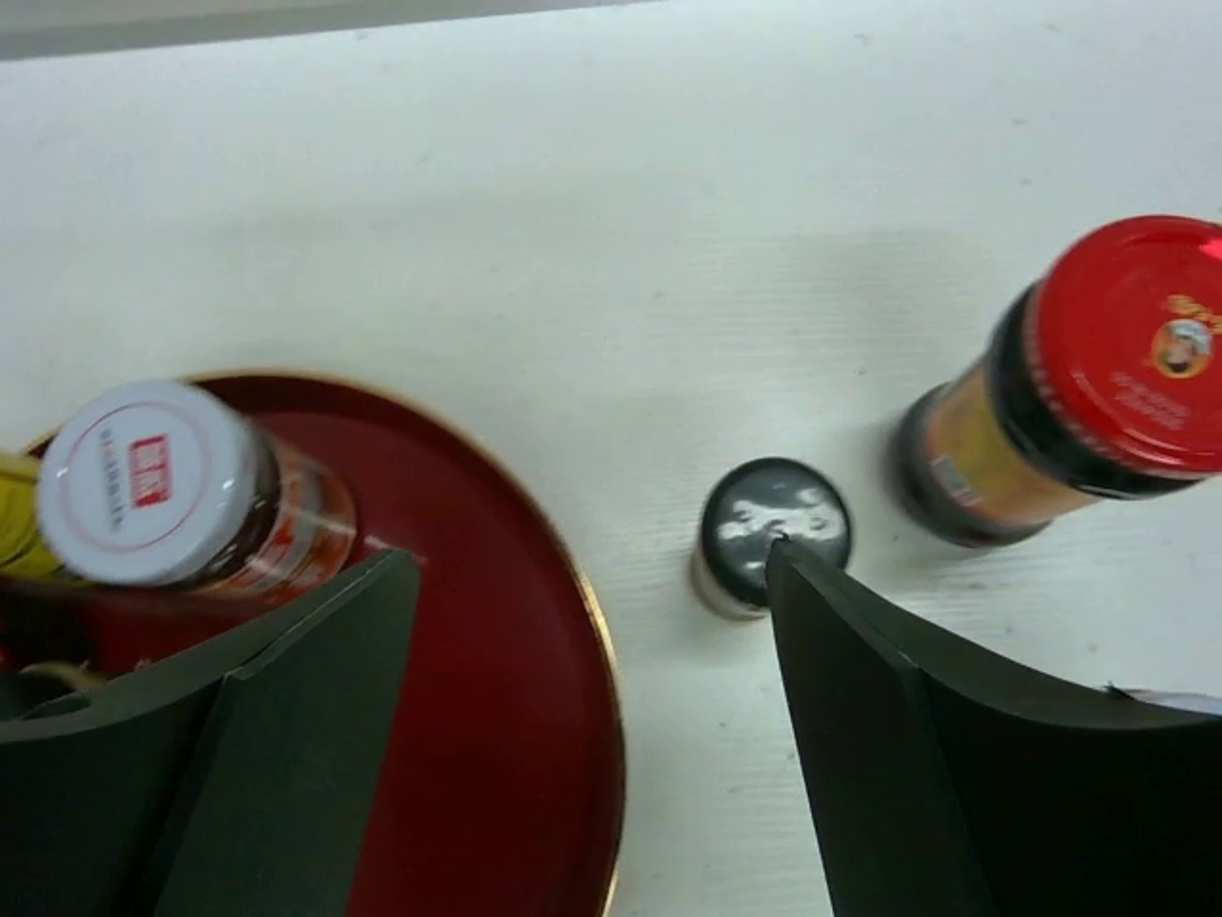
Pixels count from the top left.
Q1. Measure the width of the white-lidded jar located at (163, 488) from the image. [inches]
A1. 2.3

Q2. Before I go further, how long is the white-lidded jar located at (163, 488) (inches)?
A2. 4.0

Q3. What's the z-distance of the round red tray from the camera (inches)?
A3. 11.0

Q4. If I'm looking through this camera, how far away is the red-capped jar located at (1089, 402) (inches)?
A4. 6.9

Q5. Work out how far the white-lidded jar located at (163, 488) is from the red-capped jar located at (1089, 402). [inches]
A5. 9.8

